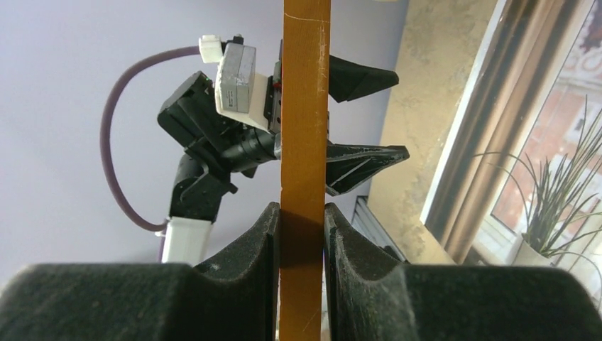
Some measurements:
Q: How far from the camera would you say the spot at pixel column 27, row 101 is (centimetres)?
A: 58.7
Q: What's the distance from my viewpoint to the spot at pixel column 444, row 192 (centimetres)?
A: 51.1
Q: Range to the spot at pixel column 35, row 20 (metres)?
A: 0.540
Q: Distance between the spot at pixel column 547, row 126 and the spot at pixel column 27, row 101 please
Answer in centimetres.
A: 85.1
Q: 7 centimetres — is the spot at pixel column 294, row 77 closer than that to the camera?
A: no
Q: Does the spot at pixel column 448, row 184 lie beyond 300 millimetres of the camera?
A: yes
